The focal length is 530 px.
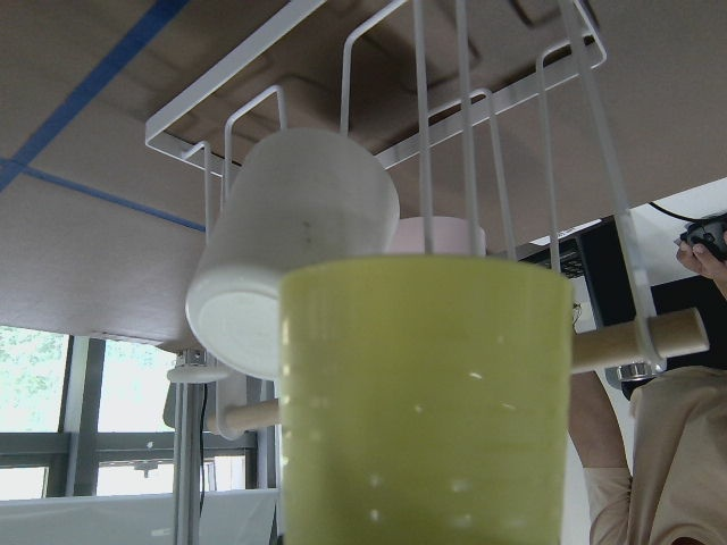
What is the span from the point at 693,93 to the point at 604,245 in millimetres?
379

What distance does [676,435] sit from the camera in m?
1.073

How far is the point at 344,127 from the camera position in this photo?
9.01 inches

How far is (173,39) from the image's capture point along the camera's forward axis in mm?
254

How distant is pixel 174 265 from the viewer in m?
0.516

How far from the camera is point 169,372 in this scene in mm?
231

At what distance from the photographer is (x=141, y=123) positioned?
1.017 ft

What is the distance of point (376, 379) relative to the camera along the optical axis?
110mm

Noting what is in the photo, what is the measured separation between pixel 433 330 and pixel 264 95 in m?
0.217

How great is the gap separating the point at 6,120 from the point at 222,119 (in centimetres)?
12.1

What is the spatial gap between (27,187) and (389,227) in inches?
11.40

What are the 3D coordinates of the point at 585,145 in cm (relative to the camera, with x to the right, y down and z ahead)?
(15.6, -8.8, 37.2)

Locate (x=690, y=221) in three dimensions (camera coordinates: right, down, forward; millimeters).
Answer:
(481, -72, 775)

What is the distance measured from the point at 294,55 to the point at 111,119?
12.0cm

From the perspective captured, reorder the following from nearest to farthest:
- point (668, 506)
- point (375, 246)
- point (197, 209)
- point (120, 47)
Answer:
point (375, 246)
point (120, 47)
point (197, 209)
point (668, 506)

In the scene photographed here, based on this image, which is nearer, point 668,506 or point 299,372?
point 299,372

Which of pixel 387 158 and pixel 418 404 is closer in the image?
pixel 418 404

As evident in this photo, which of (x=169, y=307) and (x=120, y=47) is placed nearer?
(x=120, y=47)

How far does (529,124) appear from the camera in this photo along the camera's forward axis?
341mm

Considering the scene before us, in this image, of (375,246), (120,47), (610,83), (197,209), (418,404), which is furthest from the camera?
(197,209)

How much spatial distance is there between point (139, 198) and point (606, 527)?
43.08 inches

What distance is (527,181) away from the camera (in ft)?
1.355

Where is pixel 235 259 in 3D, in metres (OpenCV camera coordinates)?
(-0.041, -0.004, 0.168)
